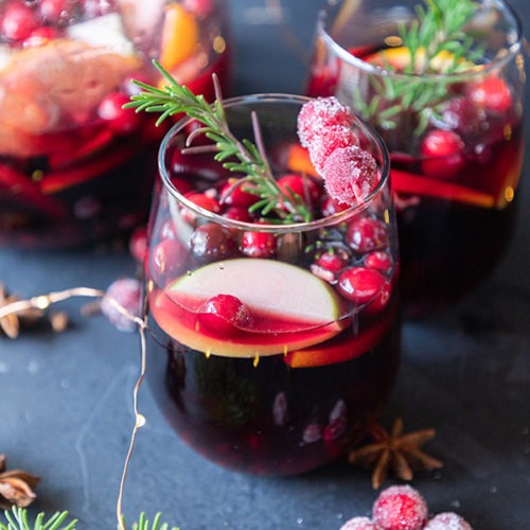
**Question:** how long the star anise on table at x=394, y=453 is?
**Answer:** about 1.4 inches

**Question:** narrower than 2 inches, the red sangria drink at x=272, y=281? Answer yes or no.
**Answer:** no

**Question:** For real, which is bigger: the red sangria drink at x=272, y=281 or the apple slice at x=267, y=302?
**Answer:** the red sangria drink

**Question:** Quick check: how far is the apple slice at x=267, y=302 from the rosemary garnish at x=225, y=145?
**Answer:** about 2.3 inches

